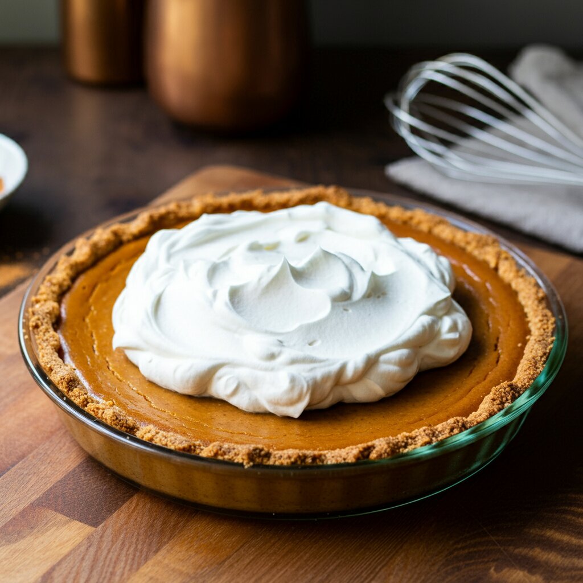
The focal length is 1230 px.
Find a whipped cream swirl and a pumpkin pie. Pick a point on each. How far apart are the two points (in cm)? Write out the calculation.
Whipped cream swirl: pixel (287, 310), depth: about 54.1 cm
Pumpkin pie: pixel (315, 431), depth: about 51.1 cm
Offset across the image: about 5.1 cm
Depth offset = 54.1 - 51.1 = 3.0 cm
Straight-line distance = sqrt(offset across the image^2 + depth offset^2) = sqrt(5.1^2 + 3.0^2) = 5.9 cm
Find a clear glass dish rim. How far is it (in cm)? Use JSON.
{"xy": [328, 468], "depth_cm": 47.5}
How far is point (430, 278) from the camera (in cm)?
56.6
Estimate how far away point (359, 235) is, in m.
0.61
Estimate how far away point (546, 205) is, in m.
0.74
